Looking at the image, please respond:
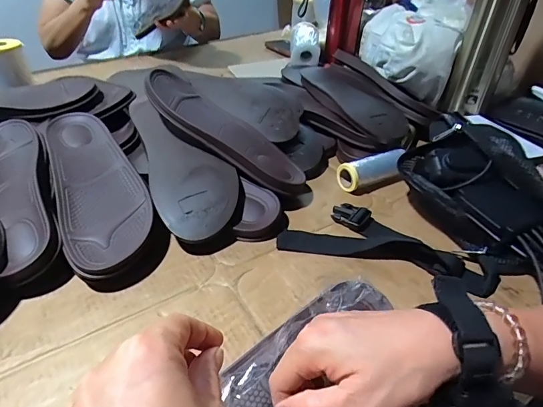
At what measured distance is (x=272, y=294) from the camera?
39.8 centimetres

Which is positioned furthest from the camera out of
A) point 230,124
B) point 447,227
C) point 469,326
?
point 230,124

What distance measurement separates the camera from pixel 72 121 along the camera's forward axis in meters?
0.515

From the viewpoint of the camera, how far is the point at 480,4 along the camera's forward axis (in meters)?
0.698

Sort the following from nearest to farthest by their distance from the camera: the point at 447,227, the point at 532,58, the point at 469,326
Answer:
the point at 469,326 → the point at 447,227 → the point at 532,58

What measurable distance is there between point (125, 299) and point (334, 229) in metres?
0.251

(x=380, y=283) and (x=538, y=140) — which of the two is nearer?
(x=380, y=283)

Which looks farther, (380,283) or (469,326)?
(380,283)

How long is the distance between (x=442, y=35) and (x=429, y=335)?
597 mm

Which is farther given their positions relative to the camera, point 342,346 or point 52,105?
point 52,105

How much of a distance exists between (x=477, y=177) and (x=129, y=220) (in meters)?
0.419

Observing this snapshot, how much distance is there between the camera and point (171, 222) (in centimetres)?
42.0

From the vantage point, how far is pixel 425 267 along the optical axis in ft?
1.408

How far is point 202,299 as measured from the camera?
384mm

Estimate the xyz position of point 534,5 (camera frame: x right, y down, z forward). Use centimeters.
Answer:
(45.1, -34.1, 64.9)

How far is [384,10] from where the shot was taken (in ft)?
2.660

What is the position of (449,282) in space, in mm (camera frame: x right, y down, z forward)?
(126, 56, 268)

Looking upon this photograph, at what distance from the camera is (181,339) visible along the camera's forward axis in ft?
0.601

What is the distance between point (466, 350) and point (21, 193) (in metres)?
0.457

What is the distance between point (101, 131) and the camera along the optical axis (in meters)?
0.513

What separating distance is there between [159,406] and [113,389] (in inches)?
0.81

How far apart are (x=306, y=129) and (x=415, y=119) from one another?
182 mm

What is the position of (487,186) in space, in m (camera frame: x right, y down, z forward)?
(0.259, -0.020, 0.453)
